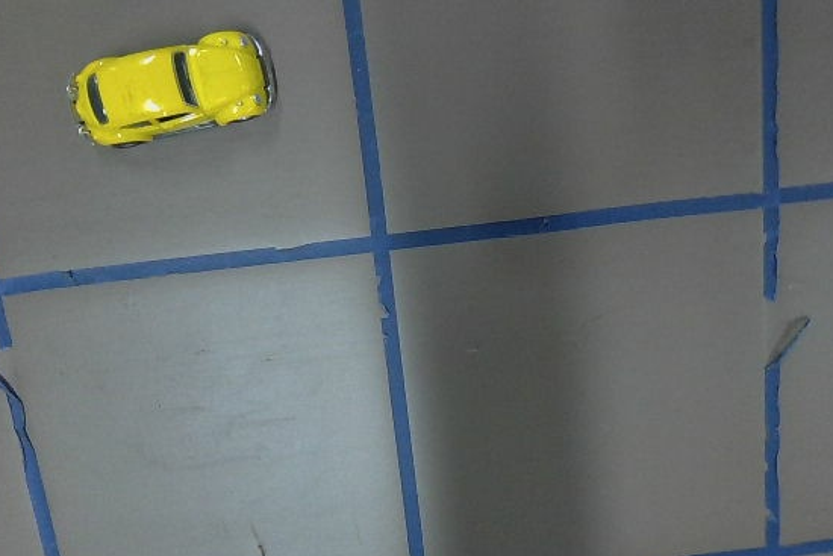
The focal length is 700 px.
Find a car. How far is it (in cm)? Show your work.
Location: (137, 99)
Edge pixels: (75, 112), (273, 66)
Size in the image = √((273 - 75)² + (112 - 66)²) = 203 px
True size ≈ 11.3 cm
Depth = focal length · true size / size in the image = 700 · 11.3 / 203 = 39.0 cm
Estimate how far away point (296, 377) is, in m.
0.446
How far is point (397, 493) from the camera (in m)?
0.464
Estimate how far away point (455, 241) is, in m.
0.431
